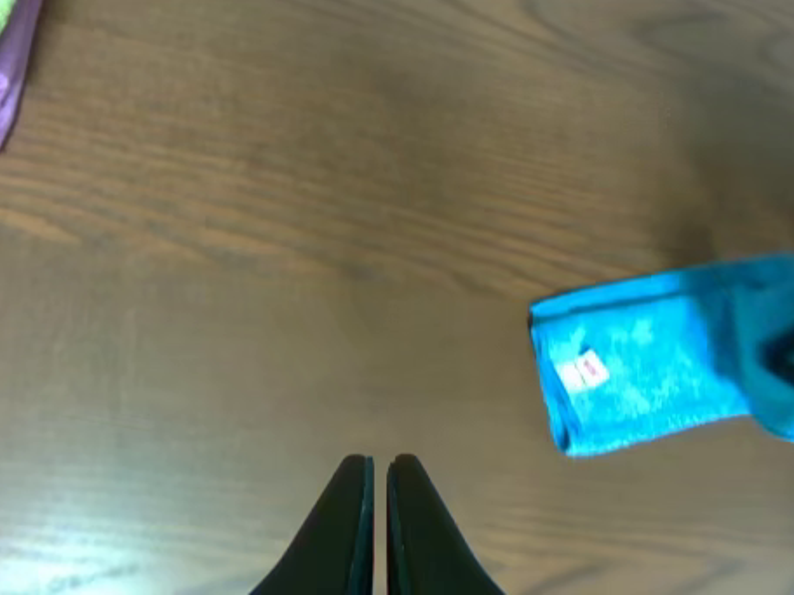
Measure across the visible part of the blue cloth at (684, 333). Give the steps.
Real size: about 12.3 cm
Edge pixels: (681, 269), (689, 426)
Size in pixels = sqrt((689 - 681)^2 + (426 - 269)^2) = 157 px
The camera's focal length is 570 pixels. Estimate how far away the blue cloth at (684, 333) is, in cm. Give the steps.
Depth = focal length * real size / size in pixels = 570 * 12.3 / 157 = 44.7 cm
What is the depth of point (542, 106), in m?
0.448
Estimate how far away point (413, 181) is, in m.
0.406
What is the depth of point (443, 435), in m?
0.379
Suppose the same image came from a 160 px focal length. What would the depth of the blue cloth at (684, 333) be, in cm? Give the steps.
Depth = focal length * real size / size in pixels = 160 * 12.3 / 157 = 12.5 cm
